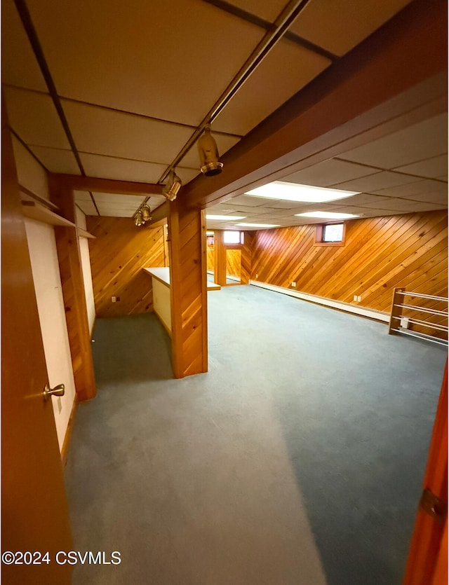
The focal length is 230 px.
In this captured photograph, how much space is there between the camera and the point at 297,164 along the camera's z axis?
1132mm

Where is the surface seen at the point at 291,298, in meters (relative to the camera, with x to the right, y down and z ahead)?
(1.91, 0.16, 6.56)

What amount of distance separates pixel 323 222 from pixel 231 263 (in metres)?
4.36

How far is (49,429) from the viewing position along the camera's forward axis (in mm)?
908

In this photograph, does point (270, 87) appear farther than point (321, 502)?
No

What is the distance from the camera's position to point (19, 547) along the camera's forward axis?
595 millimetres

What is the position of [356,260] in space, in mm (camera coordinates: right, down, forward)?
(2783, -664, 4848)

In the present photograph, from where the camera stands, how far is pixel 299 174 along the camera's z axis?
174 cm

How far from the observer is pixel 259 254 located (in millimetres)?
7938

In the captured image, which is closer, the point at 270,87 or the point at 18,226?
the point at 18,226

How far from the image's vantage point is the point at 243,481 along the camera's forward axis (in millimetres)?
1494

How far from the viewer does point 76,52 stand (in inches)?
27.1

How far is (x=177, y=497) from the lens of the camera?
54.7 inches

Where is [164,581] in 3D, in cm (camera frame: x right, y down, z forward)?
(-27, 130, 103)

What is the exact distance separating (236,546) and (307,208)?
354 centimetres

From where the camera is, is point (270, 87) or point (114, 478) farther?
point (114, 478)

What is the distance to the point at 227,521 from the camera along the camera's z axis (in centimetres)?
126

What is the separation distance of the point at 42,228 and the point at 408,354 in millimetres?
4495

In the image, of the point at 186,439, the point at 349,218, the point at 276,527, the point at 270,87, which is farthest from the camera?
the point at 349,218

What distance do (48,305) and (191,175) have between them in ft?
4.89

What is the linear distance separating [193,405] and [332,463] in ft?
3.98

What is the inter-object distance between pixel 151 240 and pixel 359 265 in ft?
14.6

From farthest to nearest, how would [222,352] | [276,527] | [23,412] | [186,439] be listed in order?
[222,352], [186,439], [276,527], [23,412]
